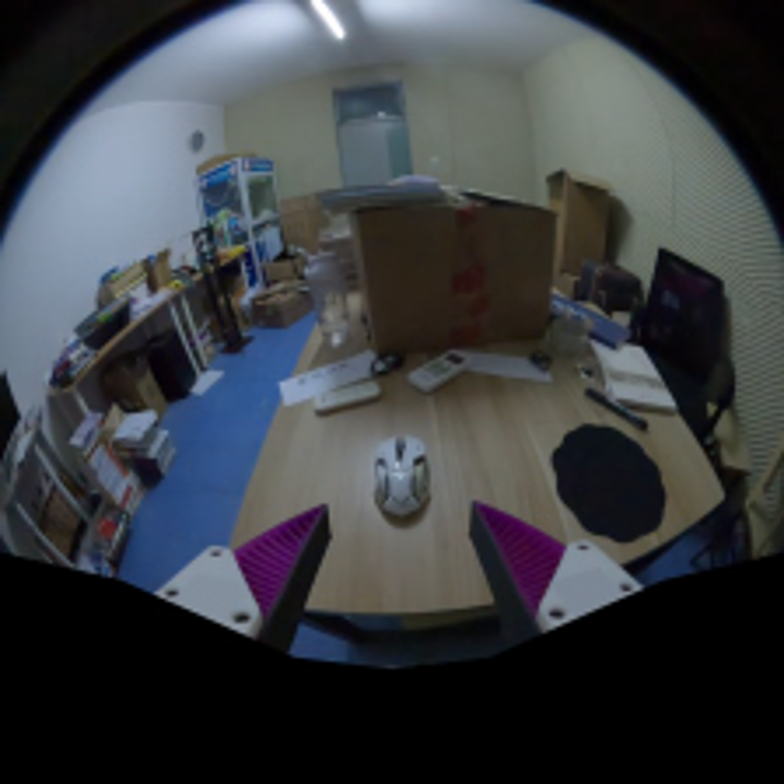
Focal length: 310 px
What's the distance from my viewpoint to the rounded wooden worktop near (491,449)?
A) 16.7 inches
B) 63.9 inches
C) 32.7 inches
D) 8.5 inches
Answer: A
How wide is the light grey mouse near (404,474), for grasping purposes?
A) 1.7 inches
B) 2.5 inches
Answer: B
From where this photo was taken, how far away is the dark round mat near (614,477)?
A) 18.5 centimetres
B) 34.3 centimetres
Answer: B
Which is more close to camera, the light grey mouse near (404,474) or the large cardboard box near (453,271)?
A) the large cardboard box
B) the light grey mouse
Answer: B
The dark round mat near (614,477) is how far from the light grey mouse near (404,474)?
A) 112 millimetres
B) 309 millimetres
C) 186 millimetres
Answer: B
